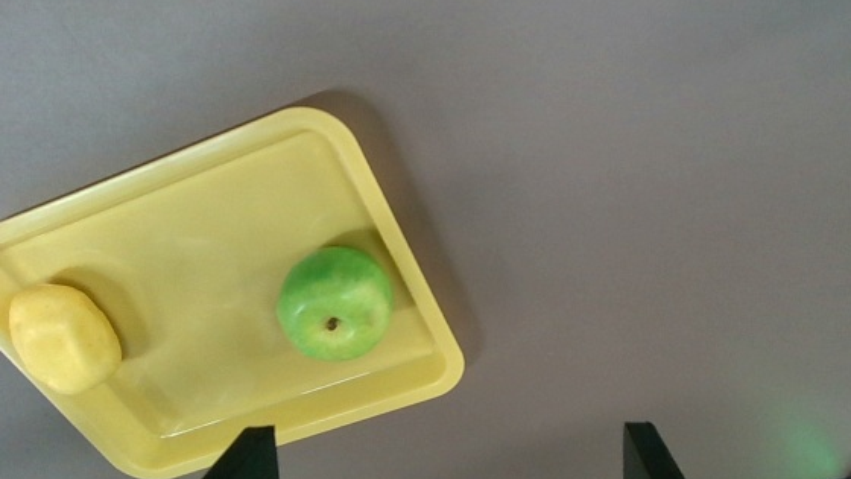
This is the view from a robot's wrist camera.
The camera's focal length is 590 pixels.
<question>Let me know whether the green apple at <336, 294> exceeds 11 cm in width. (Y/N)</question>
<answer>N</answer>
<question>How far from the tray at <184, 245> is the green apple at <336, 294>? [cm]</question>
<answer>14.1</answer>
